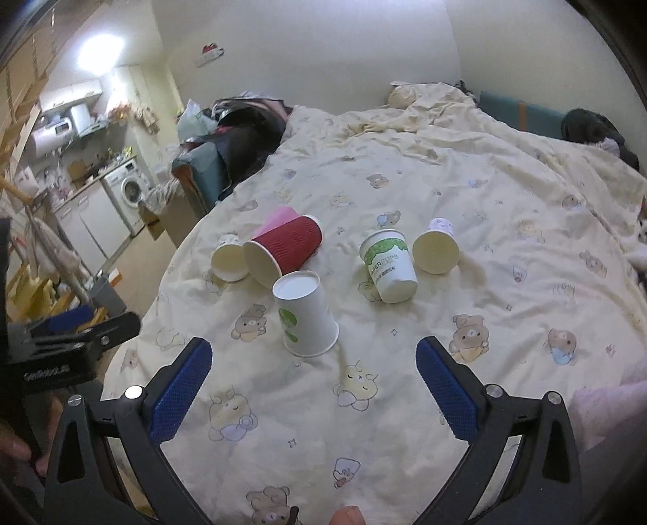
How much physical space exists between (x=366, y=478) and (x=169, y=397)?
0.196 meters

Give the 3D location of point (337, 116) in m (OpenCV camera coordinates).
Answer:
(0.137, -0.867, 1.226)

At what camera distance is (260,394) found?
24.6cm

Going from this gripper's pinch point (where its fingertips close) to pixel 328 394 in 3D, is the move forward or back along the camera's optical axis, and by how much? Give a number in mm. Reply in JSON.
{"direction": "forward", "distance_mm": 109}

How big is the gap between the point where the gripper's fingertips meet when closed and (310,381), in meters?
0.153

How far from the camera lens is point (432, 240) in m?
0.318

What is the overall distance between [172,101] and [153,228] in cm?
302.3

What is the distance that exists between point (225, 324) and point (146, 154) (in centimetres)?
315.4

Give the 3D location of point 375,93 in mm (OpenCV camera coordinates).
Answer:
(422, -1185, 1341)

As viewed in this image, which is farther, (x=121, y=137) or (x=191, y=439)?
(x=121, y=137)

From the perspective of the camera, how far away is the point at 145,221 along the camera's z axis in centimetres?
100.5

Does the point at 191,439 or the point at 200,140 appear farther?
the point at 200,140

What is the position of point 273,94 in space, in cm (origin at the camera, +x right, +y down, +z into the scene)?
(-26.7, -118.4, 137.0)

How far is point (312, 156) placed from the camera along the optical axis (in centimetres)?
78.8

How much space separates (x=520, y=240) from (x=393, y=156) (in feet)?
1.654

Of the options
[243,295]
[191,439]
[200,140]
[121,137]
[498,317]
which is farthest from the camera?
[121,137]

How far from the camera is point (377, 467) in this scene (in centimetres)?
16.5

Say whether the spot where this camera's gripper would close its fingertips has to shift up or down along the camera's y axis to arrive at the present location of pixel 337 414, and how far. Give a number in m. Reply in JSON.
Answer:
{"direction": "down", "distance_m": 0.107}

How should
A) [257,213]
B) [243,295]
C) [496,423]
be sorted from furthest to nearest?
1. [257,213]
2. [243,295]
3. [496,423]

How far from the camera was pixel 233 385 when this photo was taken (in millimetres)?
248

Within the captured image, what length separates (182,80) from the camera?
1.246m

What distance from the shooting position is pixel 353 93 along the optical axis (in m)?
1.357

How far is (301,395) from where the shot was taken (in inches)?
9.58

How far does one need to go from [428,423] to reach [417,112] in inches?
52.59

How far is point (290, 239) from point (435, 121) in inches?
42.91

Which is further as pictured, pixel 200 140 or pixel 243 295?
pixel 200 140

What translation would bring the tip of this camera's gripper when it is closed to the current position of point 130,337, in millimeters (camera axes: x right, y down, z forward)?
(-132, 13, 9)
